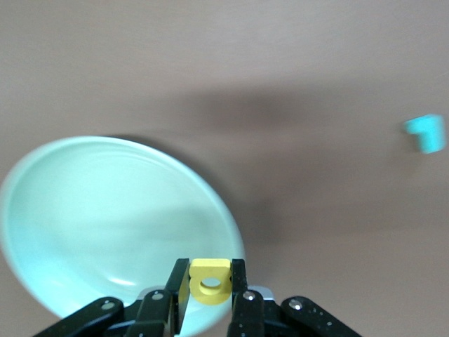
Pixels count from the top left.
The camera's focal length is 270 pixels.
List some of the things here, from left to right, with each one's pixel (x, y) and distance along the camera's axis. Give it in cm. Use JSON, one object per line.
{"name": "light blue bowl", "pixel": [84, 220], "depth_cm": 23.4}
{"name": "cyan L-shaped block", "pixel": [429, 130], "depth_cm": 18.2}

